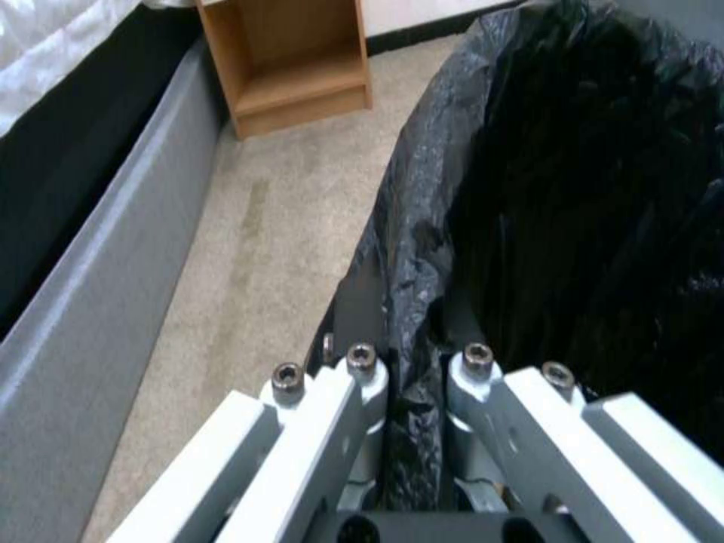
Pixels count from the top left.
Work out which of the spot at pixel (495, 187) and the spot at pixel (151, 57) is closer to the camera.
spot at pixel (495, 187)
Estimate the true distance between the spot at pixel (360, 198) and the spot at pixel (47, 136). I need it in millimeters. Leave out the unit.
521
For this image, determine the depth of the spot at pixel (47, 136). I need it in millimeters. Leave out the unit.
504
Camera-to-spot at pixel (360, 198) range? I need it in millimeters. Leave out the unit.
797
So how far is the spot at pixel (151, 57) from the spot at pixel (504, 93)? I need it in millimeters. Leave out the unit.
885
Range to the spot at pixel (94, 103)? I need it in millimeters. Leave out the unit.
603
